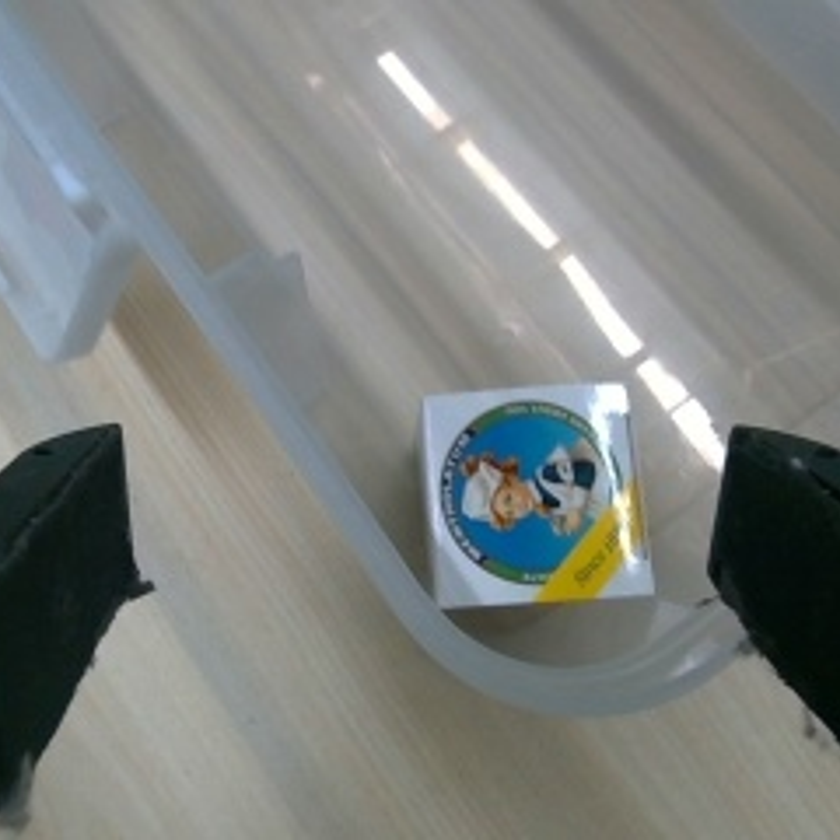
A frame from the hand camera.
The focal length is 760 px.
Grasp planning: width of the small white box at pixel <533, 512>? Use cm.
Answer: 4 cm wide.
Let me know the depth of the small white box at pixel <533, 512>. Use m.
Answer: About 0.15 m from the camera.
